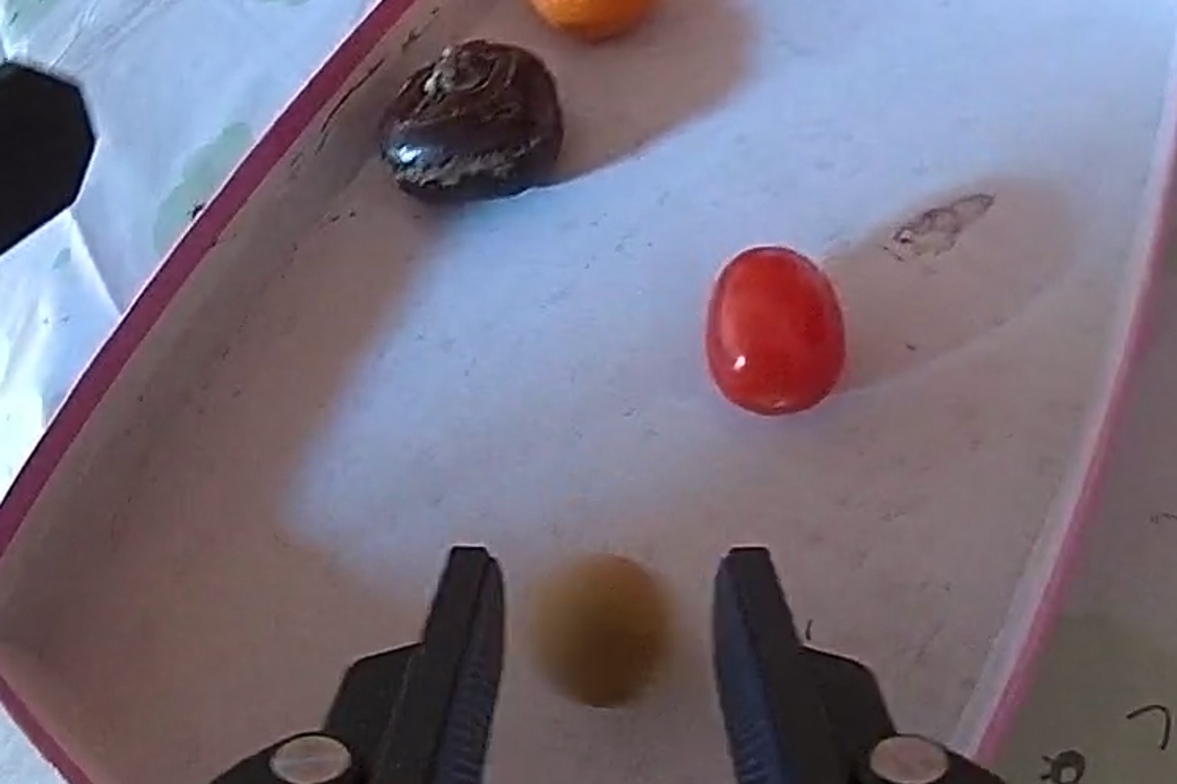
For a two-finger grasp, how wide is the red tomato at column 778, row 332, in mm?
Approximately 26 mm.
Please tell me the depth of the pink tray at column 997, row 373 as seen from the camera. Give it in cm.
Approximately 17.8 cm.
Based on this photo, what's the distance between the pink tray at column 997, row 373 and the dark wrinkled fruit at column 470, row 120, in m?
Approximately 0.123 m.
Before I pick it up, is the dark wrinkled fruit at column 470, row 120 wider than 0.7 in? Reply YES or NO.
YES.
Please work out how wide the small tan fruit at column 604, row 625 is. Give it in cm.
Approximately 2.6 cm.
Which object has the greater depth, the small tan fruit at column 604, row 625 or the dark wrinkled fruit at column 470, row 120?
The dark wrinkled fruit.
